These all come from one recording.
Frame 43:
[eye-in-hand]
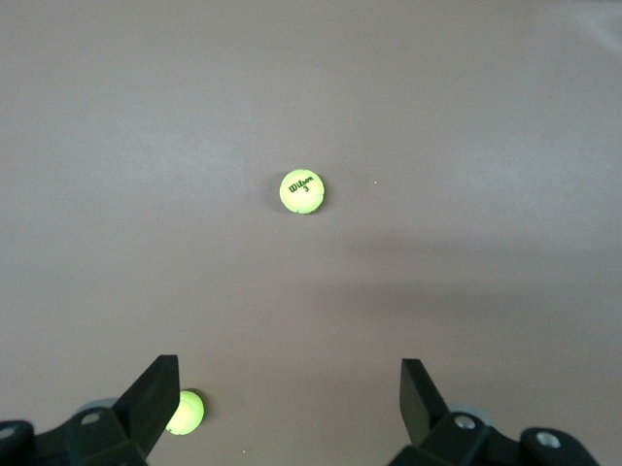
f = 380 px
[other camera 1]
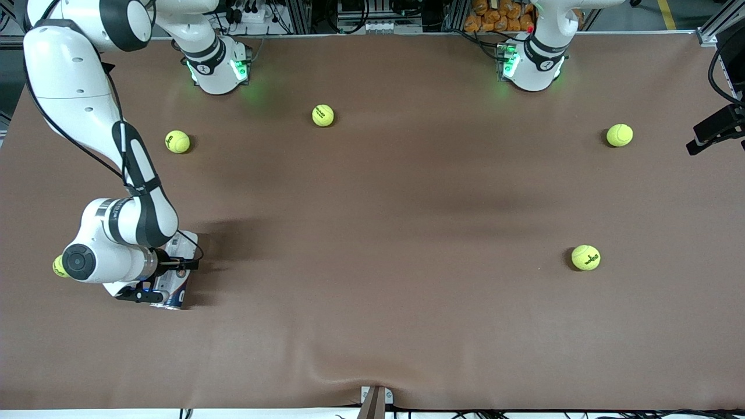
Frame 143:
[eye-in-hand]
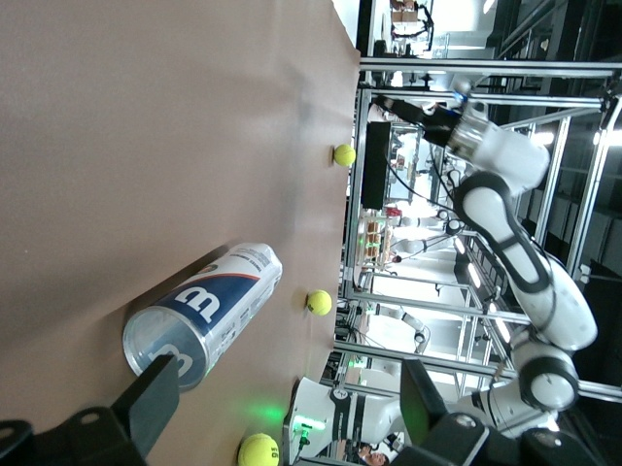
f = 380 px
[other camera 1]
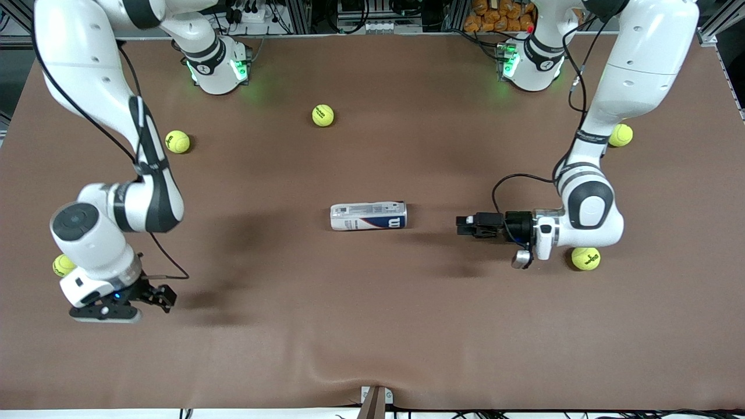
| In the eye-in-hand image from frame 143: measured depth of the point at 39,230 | 22.2 cm |
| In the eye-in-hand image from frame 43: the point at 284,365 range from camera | 66.0 cm |
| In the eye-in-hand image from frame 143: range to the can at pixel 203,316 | 31.7 cm |
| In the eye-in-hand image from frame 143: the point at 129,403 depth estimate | 11.5 cm |
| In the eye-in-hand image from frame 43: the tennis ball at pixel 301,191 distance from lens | 56.7 cm |
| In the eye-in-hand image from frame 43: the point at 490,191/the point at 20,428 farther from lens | the point at 490,191 |
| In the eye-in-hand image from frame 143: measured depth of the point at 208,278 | 36.0 cm |
